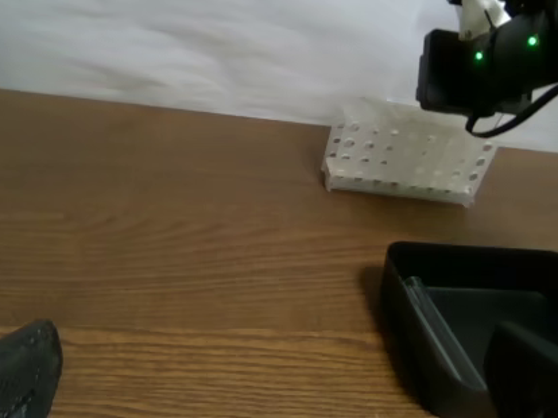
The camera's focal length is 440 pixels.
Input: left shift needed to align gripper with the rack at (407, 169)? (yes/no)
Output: No.
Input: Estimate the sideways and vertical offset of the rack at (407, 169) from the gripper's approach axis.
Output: 14.4 cm right and 12.5 cm down.
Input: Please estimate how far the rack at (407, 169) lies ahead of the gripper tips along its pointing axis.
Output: ~38.2 cm.
